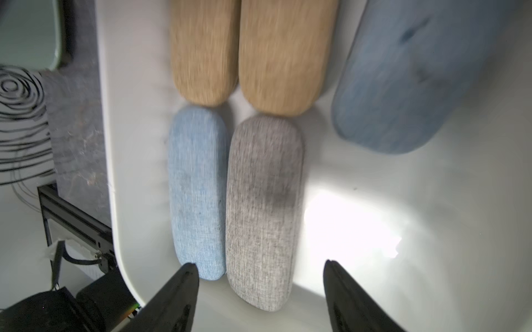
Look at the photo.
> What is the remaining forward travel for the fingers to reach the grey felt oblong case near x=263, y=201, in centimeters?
5.4
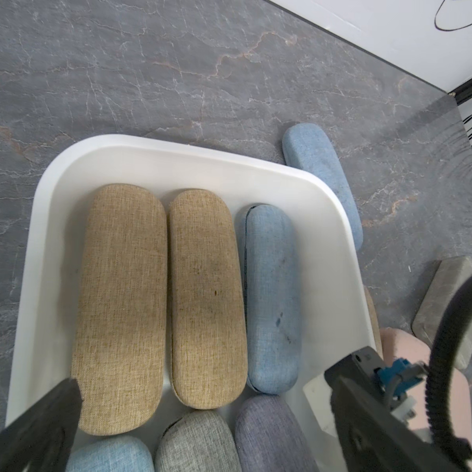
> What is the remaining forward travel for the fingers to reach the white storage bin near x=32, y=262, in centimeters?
5.4
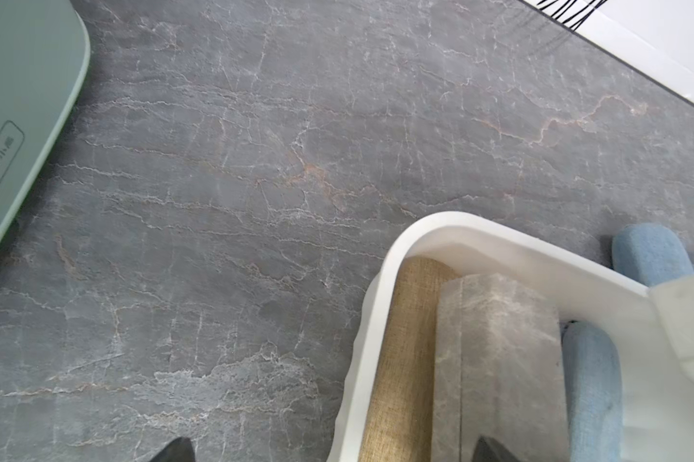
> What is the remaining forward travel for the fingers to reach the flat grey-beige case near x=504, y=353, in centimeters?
5.4
